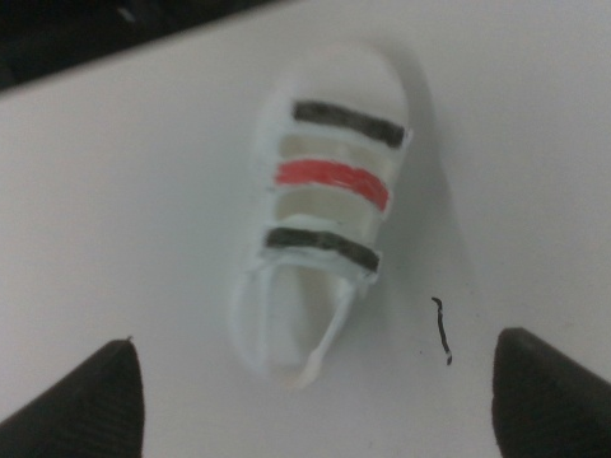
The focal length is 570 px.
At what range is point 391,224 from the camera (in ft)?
0.808

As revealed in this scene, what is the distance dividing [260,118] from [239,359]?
103 mm

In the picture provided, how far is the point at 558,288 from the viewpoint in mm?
261

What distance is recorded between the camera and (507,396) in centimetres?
11.1

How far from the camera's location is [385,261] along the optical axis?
0.819ft

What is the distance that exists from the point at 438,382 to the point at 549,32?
0.158 metres

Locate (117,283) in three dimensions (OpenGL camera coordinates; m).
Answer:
(-0.077, -0.022, -0.237)

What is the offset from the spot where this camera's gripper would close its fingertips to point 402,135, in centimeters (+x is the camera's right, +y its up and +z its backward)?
(3.0, 6.1, -7.8)

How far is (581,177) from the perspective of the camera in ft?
0.824

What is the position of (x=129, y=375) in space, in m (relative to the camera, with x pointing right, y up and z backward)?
(-0.033, -0.028, -0.109)

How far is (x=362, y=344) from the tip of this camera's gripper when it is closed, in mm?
141

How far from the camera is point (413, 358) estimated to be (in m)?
0.260

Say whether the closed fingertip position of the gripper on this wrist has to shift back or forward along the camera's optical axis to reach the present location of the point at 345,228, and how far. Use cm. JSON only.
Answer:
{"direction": "forward", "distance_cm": 6.6}

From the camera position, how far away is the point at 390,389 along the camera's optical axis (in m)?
0.262

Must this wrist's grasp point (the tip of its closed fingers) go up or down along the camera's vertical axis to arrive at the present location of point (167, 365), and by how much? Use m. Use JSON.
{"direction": "down", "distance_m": 0.029}

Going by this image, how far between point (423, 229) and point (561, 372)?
155 millimetres

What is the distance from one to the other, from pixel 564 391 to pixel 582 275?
0.191 meters

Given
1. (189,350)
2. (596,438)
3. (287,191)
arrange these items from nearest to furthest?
(596,438) < (287,191) < (189,350)

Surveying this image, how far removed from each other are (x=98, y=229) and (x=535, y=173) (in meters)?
0.184

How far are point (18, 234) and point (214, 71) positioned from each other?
0.101 meters

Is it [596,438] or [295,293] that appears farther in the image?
[295,293]

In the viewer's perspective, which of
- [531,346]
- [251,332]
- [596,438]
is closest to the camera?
[596,438]

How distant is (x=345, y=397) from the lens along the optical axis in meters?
0.260

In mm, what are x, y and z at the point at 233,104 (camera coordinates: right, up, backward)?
(-28, 49, -229)

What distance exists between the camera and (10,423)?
0.084m

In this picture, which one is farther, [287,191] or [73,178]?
[73,178]

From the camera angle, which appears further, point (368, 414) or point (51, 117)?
point (368, 414)
